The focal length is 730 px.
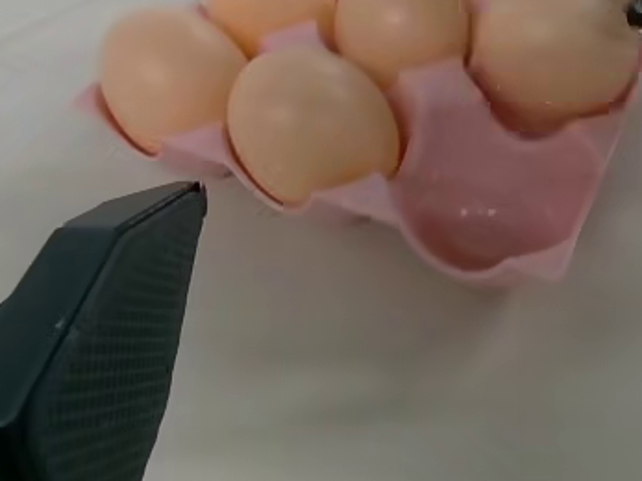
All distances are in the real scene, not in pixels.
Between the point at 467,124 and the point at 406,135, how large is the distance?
13mm

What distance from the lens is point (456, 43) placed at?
0.159 m

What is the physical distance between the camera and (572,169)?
0.140m

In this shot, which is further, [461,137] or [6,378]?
[461,137]

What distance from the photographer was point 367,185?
0.449ft

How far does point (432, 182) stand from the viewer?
5.85 inches

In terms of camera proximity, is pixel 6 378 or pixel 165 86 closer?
pixel 6 378

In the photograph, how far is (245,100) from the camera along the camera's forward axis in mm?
143

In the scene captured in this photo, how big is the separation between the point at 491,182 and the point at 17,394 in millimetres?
109

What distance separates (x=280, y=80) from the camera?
0.142 m

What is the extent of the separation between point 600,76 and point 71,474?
0.437 ft

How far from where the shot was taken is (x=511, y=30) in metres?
0.157

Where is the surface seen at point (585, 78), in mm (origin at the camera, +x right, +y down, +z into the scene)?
(59, -36, 155)

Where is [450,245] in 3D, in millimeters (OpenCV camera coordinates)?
(27, 1, 148)

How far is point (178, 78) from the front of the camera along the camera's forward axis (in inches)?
6.14

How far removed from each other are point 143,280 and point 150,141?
0.287 ft

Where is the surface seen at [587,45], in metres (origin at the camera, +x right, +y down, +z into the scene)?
(0.059, -0.043, 0.152)

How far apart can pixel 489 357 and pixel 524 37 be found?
0.234 feet

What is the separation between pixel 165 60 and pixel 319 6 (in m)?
0.041

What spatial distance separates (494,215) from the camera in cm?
15.1
